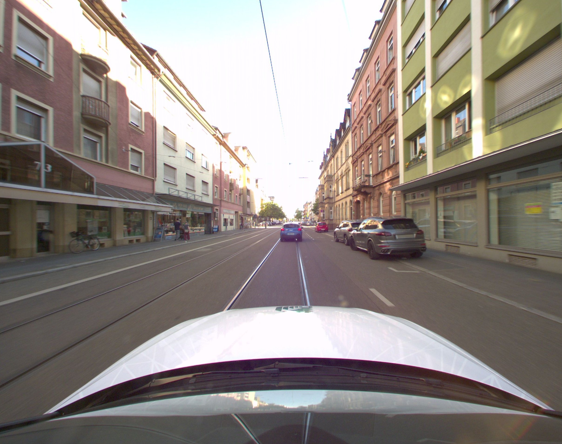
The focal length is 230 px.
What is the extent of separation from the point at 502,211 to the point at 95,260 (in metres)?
15.9

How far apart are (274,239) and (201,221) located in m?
15.2

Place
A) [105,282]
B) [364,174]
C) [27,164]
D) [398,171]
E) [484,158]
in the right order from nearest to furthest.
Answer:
[105,282], [484,158], [27,164], [398,171], [364,174]

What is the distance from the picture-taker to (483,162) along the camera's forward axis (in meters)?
7.23

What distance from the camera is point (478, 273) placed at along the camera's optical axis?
19.5 feet

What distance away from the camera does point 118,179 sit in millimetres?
14787

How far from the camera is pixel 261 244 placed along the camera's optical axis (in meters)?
15.7

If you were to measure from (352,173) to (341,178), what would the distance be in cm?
637

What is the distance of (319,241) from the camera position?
17580mm

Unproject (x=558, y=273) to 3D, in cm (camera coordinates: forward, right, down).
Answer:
(548, 712, 131)

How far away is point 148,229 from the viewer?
17.8 metres

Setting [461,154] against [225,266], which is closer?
[225,266]

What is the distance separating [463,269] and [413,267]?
1.32 meters

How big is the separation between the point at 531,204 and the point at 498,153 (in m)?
1.77

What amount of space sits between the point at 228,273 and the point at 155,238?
541 inches

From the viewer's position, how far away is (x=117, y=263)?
9308 mm

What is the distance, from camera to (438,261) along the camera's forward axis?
762 centimetres

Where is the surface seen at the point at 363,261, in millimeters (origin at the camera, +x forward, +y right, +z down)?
(8476, 3155, 1464)

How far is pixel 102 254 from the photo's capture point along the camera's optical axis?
11.2m

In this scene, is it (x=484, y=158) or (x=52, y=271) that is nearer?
(x=484, y=158)

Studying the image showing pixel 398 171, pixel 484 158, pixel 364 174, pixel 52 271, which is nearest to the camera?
pixel 484 158

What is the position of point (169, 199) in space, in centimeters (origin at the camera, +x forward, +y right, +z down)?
(2044, -978, -197)
